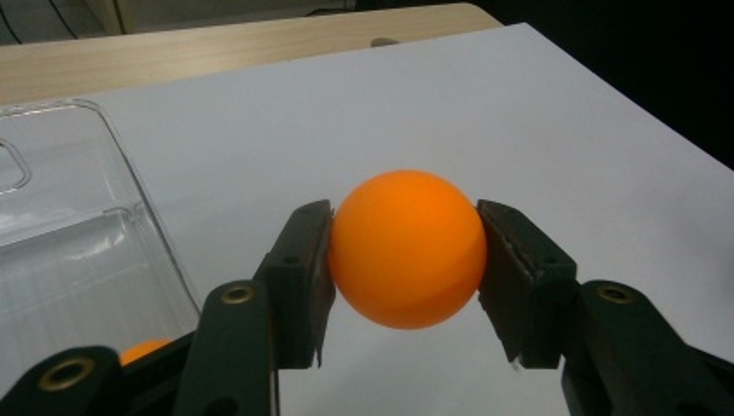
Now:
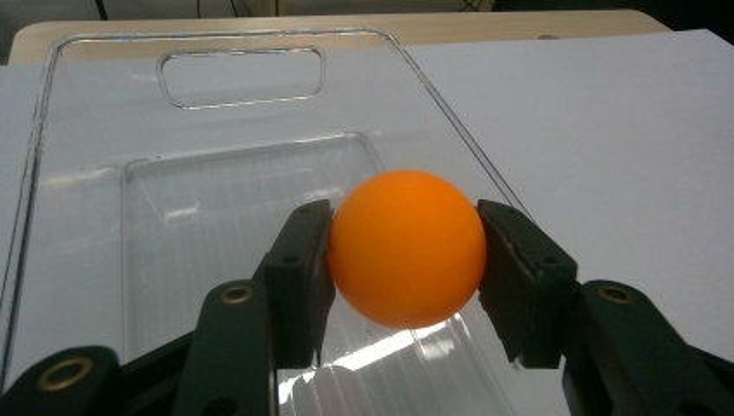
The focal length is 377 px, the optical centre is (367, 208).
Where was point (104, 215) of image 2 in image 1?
out of view
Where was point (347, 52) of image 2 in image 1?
[54, 130]
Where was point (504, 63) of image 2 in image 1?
[323, 83]
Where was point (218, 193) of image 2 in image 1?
out of view
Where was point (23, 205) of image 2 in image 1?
out of view
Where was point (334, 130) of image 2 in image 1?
[93, 209]
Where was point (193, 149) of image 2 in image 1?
out of view
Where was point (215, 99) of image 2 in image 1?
out of view
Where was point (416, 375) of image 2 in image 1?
out of view
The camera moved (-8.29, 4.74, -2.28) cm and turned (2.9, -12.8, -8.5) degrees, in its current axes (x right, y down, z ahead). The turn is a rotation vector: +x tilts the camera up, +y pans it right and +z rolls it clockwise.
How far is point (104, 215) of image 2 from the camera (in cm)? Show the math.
Same point in image 1: out of view, so can't triangulate
Depth by eye ≈ 19.9 cm
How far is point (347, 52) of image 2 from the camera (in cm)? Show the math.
Same point in image 1: (54, 130)
Lens distortion: small
Without the rotation = (54, 130) rotated by (-2.9, 12.8, 8.5) degrees = (189, 126)
Parallax in x = 189 − 347 = -158 px
Pixels from centre = 189 − 367 = -178 px
Depth = (focal length × move right − pixels from centre × move ahead) / parallax = (377 × (-8.29) − (-178) × (-2.28)) / (-158) = (-3125.33 − 405.84) / (-158) = -3531.17 / (-158) = 22.3 cm
